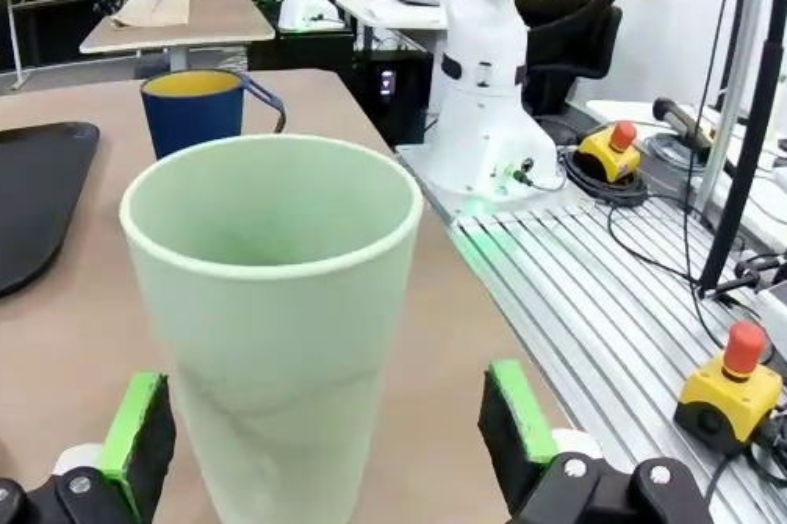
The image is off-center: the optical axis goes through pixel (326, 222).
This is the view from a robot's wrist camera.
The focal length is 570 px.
[request] Give the handle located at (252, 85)'s coordinates in the camera frame, in cm, with axes x right, y forward, z up.
[reply] (-5.5, 41.6, 10.4)
[request] Where would the blue cup be in the camera's coordinate system (x right, y forward, z up)? Give x, y, z in cm.
[reply] (-9.1, 37.8, 7.9)
[request] x, y, z in cm of the green tumbler relative to the camera (x right, y forward, z up)?
[reply] (-2.0, 21.1, -0.7)
